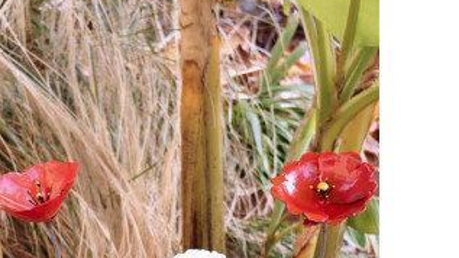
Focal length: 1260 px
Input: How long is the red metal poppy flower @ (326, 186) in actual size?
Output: It's about 0.11 m long.
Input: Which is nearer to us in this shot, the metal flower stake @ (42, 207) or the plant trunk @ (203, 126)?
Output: The metal flower stake sits closer.
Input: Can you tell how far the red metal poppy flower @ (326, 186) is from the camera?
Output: 1.29 m from the camera.
